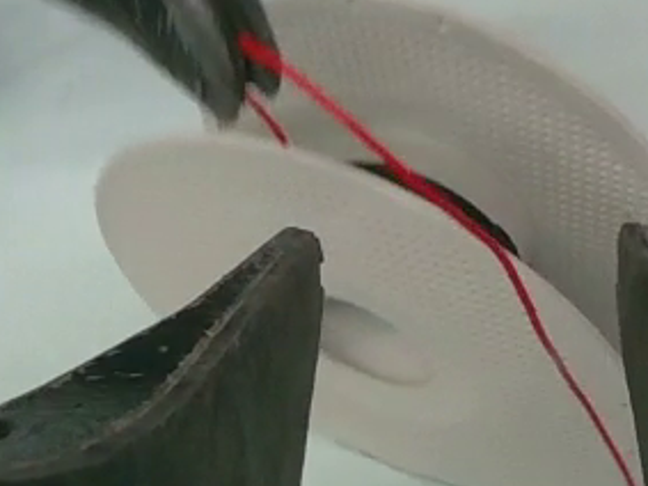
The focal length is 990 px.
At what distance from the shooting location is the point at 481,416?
1.092 ft

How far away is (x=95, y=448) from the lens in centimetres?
7.2

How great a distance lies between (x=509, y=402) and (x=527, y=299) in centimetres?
6.4

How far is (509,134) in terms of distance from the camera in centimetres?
30.7

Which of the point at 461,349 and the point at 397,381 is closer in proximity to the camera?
the point at 461,349

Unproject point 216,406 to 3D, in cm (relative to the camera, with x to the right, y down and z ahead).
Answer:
(-0.9, 1.4, 9.1)

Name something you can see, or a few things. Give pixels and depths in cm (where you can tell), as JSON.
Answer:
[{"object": "wire", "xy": [500, 244]}, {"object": "spool", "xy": [248, 209], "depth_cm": 29.3}]

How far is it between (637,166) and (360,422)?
0.157 metres

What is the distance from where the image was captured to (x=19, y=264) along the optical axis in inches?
19.61

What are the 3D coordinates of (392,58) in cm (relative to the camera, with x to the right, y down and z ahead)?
(2.2, -5.8, 30.6)

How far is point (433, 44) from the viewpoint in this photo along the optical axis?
293 millimetres

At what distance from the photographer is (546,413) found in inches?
12.25

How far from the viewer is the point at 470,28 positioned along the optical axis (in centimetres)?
28.0

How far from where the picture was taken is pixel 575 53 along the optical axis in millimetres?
530

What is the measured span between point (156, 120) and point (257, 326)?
1.465 feet

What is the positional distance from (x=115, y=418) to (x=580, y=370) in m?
0.216

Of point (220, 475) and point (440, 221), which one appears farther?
point (440, 221)

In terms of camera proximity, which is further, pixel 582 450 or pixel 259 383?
pixel 582 450
